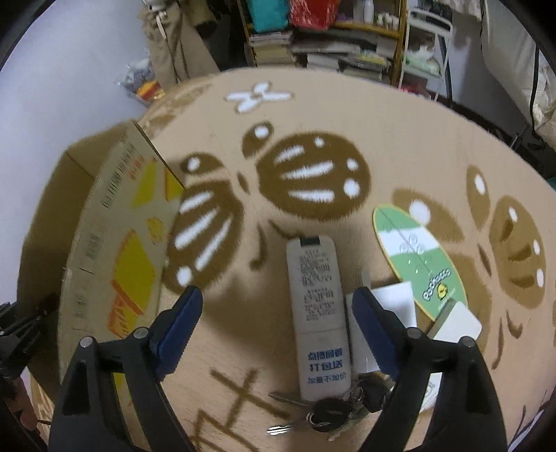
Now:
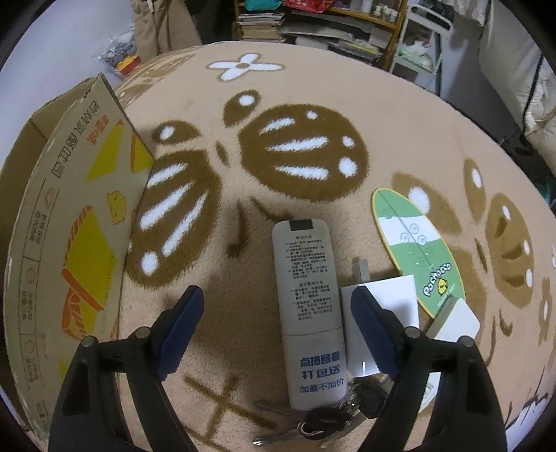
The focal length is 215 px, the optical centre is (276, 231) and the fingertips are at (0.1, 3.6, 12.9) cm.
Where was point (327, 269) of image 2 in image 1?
[331, 278]
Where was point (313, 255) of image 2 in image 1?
[320, 266]
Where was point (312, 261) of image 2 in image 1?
[319, 271]
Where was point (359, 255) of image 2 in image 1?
[361, 265]
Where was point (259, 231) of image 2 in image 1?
[275, 248]
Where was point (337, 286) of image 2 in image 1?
[342, 293]
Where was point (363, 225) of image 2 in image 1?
[365, 239]
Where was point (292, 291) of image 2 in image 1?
[302, 296]
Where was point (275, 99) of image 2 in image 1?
[287, 128]
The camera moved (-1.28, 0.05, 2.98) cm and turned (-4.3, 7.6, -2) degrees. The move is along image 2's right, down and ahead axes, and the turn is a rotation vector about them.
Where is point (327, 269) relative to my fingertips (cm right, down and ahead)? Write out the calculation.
Same point in image 1: (331, 278)
Lens distortion: small
Corrected for the turn = (331, 278) rotated by (4.3, -7.6, 2) degrees = (300, 262)
Disparity in x = 300 - 327 = -27 px
Pixels from centre = 300 - 276 = 24 px
Depth = (focal length * move right - pixels from centre * move ahead) / disparity = (215 * (-1.28) - 24 * 2.98) / (-27) = (-275.2 - 71.52) / (-27) = -346.72 / (-27) = 12.8 cm
Right of the camera ~ 3.1 cm
Down from the camera ~ 2.4 cm
From the fingertips = (right, down, depth) - fingertips = (3.1, 2.4, 12.8) - (0.1, 3.6, 12.9) = (3.0, -1.2, -0.1) cm
Between the fingers? maybe
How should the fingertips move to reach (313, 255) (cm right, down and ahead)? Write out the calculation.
Same point in image 1: (320, 266)
Lens distortion: small
Corrected for the turn = (320, 266) rotated by (4.3, -7.6, 2) degrees = (290, 250)
Disparity in x = 290 - 313 = -23 px
Pixels from centre = 290 - 276 = 14 px
Depth = (focal length * move right - pixels from centre * move ahead) / disparity = (215 * (-1.28) - 14 * 2.98) / (-23) = (-275.2 - 41.72) / (-23) = -316.92 / (-23) = 13.8 cm
Right of the camera = (x - centre x) * depth / focal length = (313 - 276) * 13.8 / 215 = 2.4 cm
Down from the camera = (y - centre y) * depth / focal length = (255 - 231) * 13.8 / 215 = 1.5 cm
From the fingertips = (right, down, depth) - fingertips = (2.4, 1.5, 13.8) - (0.1, 3.6, 12.9) = (2.3, -2.1, 0.9) cm
Between the fingers? maybe
